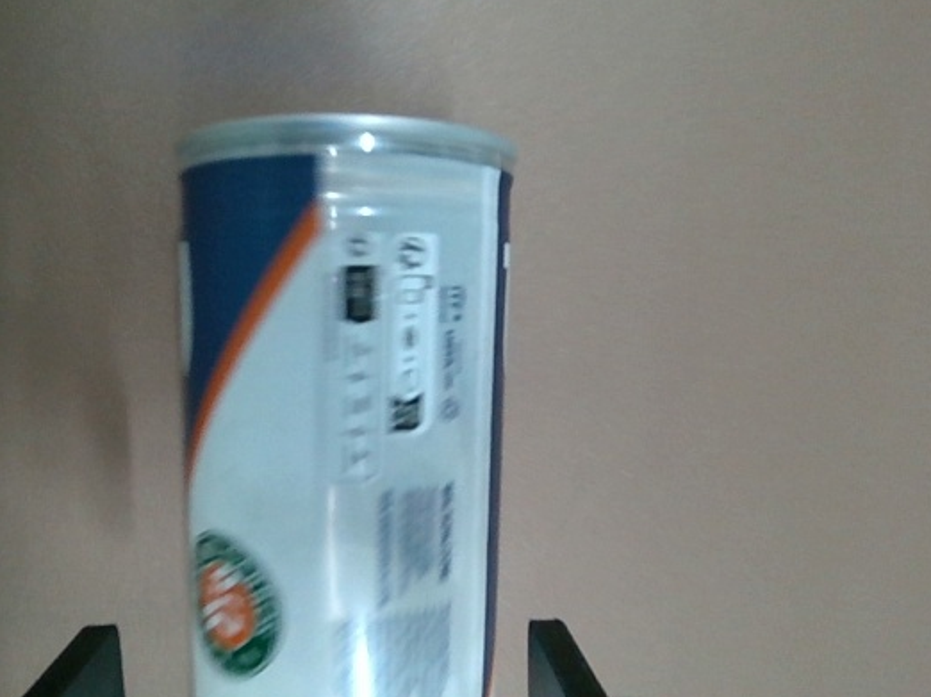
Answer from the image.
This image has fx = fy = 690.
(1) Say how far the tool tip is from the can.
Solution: 5.8 centimeters
